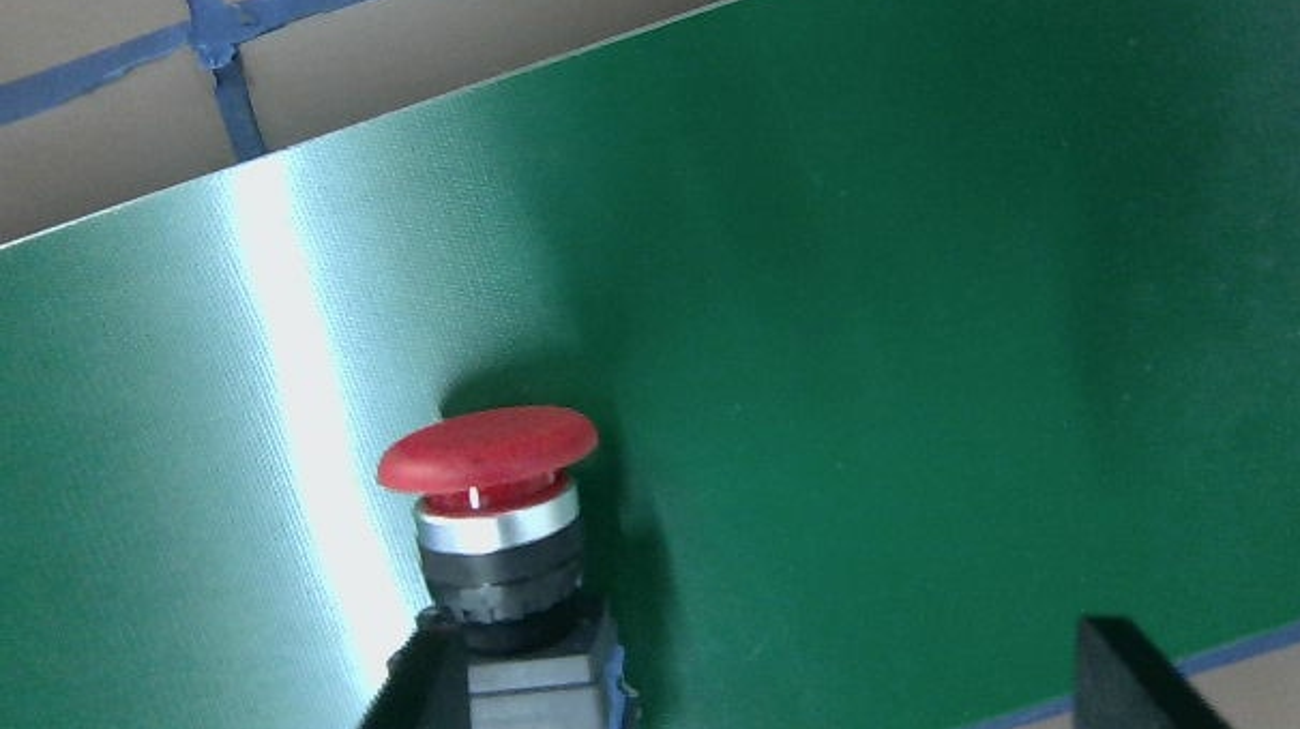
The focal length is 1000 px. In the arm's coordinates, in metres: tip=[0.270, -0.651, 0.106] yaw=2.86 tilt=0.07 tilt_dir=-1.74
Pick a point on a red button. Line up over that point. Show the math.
Red button: at (498, 459)
Where the gripper would land: (754, 573)
Gap right in the picture ≈ -0.045 m
Gap up in the picture ≈ 0.027 m
Picture right, in the arm's axes = (cos(yaw), sin(yaw)) = (cos(2.86), sin(2.86)) = (-0.961, 0.278)
Picture up, in the arm's axes = (-sin(yaw), cos(yaw)) = (-0.278, -0.961)
Move = gap right × picture right + gap up × picture up = -0.045 × (-0.961, 0.278) + 0.027 × (-0.278, -0.961) = (0.036, -0.038) m
Target = tip + move = (0.270, -0.651) + (0.036, -0.038) = (0.306, -0.689) m
Length of the move = √(0.036² + (-0.038)²) = 0.052 m
Lined up to begin with (within 0.02 m)? 0.052 ≥ 0.02, so no
